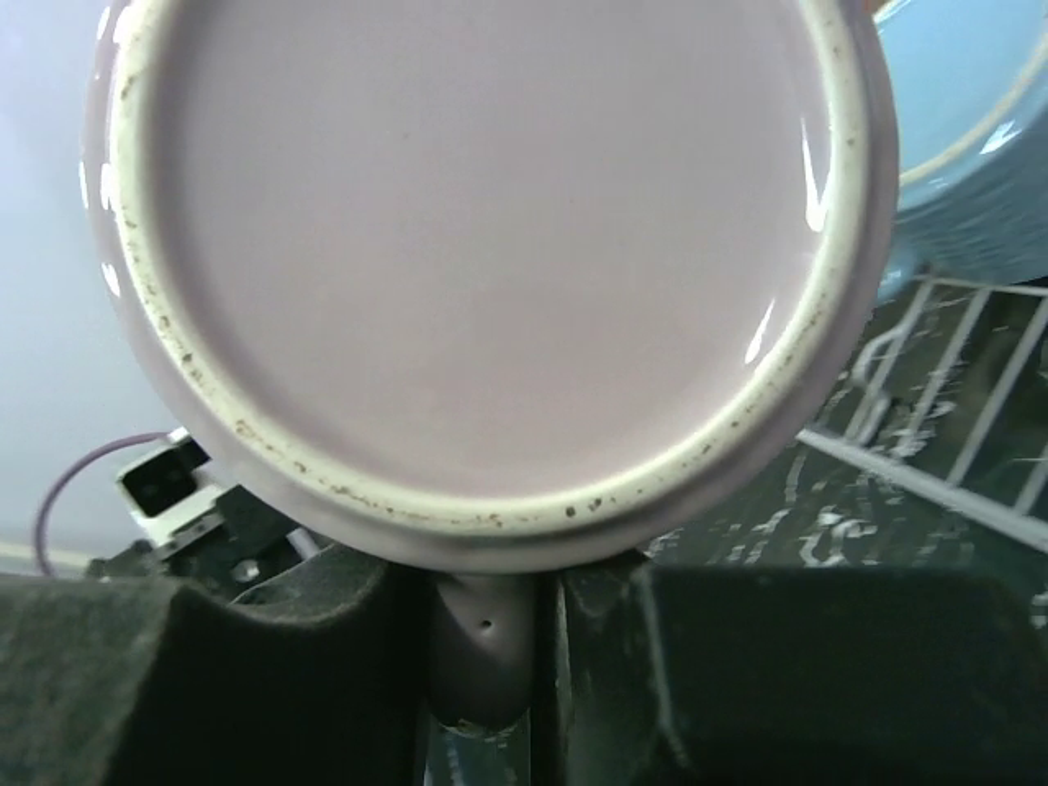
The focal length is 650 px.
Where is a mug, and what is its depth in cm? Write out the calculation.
Location: (493, 282)
Edge pixels: (108, 287), (876, 287)
Span in the image = 876 - 108 = 768 px
True span ≈ 9.9 cm
Depth = focal length · true span / span in the image = 650 · 9.9 / 768 = 8.4 cm
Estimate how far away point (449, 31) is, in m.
0.083
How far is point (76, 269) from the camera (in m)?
0.701
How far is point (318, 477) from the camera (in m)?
0.078
